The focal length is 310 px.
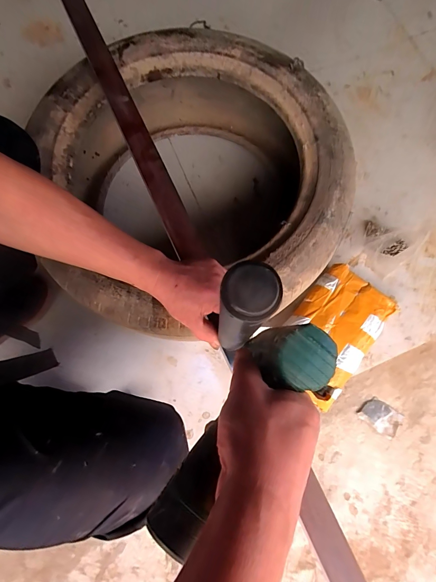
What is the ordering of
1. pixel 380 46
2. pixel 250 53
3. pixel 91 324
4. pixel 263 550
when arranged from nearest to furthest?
1. pixel 263 550
2. pixel 250 53
3. pixel 91 324
4. pixel 380 46

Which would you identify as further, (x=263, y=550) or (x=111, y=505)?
(x=111, y=505)

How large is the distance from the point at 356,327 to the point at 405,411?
29.5 centimetres

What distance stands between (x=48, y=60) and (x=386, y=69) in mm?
963

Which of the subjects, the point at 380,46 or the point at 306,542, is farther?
the point at 380,46

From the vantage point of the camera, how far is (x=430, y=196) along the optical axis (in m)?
0.80

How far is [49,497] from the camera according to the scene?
0.32 metres

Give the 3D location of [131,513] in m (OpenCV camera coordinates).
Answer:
(-0.096, 0.246, 0.340)

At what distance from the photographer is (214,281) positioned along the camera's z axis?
38.8 cm

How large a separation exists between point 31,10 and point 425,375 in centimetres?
148.6

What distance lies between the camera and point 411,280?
28.95 inches

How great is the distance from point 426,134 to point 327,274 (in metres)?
0.49

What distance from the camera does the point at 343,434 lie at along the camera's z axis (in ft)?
2.45

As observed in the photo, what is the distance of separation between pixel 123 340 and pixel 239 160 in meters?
0.53

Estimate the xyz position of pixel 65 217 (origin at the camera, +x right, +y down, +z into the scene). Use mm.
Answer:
(-164, -78, 331)

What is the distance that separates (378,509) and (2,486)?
2.568 feet

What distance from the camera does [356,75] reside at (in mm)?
853

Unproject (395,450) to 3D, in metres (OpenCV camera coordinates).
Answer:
(0.430, 0.386, 0.746)

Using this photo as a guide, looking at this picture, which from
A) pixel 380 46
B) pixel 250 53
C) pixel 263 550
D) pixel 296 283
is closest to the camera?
pixel 263 550

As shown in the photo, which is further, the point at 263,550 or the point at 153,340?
the point at 153,340

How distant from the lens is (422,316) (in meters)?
0.71

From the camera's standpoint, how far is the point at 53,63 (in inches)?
34.30

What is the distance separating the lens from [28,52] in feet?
2.86
